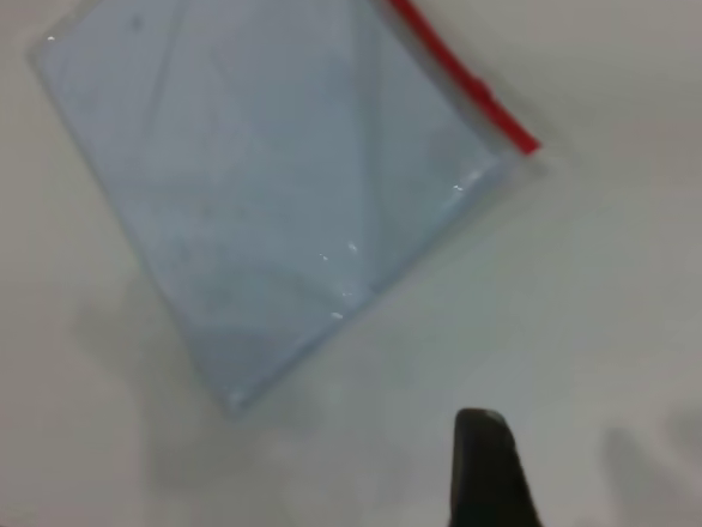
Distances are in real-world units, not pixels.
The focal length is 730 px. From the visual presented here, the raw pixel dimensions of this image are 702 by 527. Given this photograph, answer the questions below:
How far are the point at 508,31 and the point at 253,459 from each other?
28.4cm

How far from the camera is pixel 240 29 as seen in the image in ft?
1.57

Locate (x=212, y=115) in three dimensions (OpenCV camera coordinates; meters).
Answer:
(-0.090, -0.096, 0.471)

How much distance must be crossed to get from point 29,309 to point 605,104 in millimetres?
385

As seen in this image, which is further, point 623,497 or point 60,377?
point 60,377

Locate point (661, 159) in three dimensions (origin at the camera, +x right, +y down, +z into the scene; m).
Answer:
(0.158, -0.053, 0.377)

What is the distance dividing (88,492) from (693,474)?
1.111ft

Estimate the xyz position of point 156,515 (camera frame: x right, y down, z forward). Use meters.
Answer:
(-0.114, 0.148, 0.429)

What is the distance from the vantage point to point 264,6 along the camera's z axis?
1.561ft

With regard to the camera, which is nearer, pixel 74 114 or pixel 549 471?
pixel 549 471

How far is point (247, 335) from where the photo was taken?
43.1 cm

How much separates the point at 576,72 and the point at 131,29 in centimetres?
30.2

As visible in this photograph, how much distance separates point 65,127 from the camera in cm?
51.6

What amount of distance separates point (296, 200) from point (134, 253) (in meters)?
0.12

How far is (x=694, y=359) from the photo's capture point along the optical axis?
0.35 meters

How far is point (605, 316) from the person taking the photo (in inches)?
14.52

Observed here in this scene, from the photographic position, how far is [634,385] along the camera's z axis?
0.36 meters

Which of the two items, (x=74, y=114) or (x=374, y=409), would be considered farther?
(x=74, y=114)

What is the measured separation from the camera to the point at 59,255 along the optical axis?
495 millimetres

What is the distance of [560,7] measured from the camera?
413 millimetres

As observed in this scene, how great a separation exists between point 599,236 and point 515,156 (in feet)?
0.21
